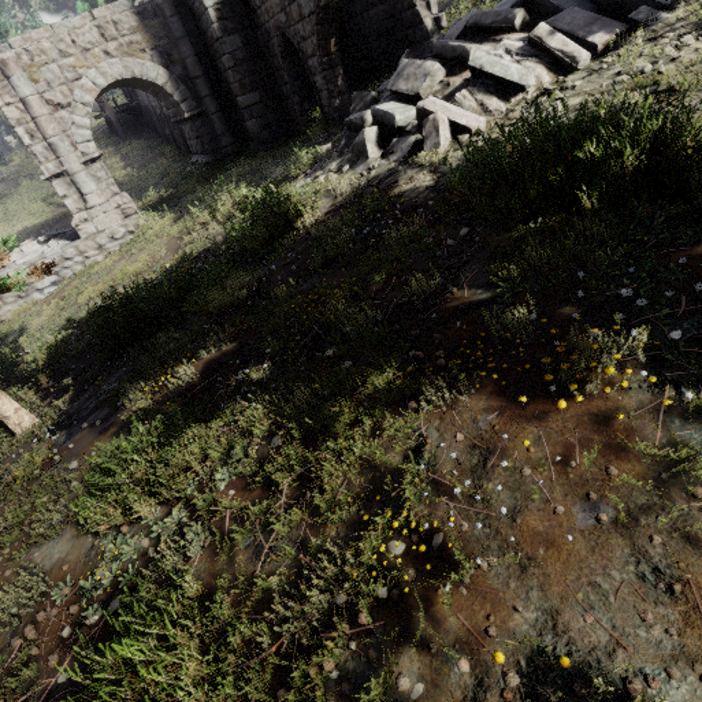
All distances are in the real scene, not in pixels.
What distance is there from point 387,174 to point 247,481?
19.0 ft

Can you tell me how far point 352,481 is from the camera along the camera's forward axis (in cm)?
303

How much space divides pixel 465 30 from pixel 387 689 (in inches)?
427

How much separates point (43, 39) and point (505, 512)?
19.3m

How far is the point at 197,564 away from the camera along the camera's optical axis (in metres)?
3.16

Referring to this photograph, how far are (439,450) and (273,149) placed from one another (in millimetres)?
14663

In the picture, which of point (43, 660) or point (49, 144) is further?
point (49, 144)

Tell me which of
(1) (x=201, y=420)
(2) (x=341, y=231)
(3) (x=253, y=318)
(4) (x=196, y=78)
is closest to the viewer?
(1) (x=201, y=420)

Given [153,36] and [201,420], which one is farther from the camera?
[153,36]

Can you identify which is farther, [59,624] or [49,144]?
[49,144]

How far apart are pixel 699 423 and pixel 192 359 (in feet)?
16.7

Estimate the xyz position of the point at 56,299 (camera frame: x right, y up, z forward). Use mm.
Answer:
(-9804, 1711, 14037)

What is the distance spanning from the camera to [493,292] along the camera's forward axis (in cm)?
392

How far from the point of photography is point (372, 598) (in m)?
2.38

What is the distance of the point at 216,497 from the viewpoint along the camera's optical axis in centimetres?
367

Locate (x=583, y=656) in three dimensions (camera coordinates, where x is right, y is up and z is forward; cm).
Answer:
(96, -126, 185)

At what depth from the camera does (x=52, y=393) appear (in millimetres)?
8351

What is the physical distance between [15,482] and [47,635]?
302cm

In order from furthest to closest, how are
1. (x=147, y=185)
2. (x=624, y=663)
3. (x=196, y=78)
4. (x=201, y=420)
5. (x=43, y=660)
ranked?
(x=147, y=185) > (x=196, y=78) > (x=201, y=420) > (x=43, y=660) > (x=624, y=663)

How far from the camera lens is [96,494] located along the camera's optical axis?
13.1 feet

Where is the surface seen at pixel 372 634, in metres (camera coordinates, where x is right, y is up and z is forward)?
(0.11, -1.49, 2.29)

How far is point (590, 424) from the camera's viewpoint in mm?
2583

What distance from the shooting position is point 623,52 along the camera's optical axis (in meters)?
6.70
